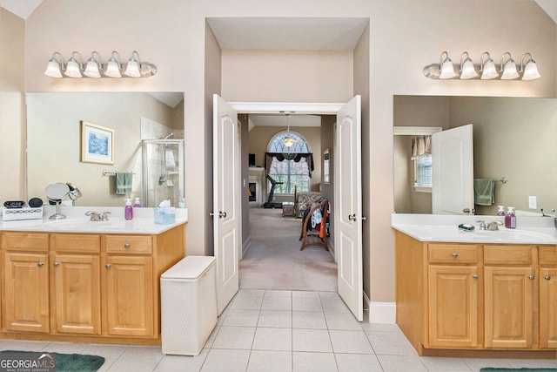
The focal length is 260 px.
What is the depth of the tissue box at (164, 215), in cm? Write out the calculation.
Edges: (153, 215), (175, 215)
True span ≈ 19.1 cm
Span in the image = 175 − 153 = 22 px
Distance = focal length × true span ÷ span in the image = 260 × 19.1 ÷ 22 = 225.7 cm
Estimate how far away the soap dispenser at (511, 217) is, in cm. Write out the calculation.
Edges: (510, 206), (510, 228)
True span ≈ 19.0 cm
Span in the image = 228 − 206 = 22 px
Distance = focal length × true span ÷ span in the image = 260 × 19.0 ÷ 22 = 224.5 cm
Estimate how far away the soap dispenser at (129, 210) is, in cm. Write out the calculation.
Edges: (128, 198), (128, 220)
True span ≈ 20.4 cm
Span in the image = 220 − 198 = 22 px
Distance = focal length × true span ÷ span in the image = 260 × 20.4 ÷ 22 = 241.1 cm
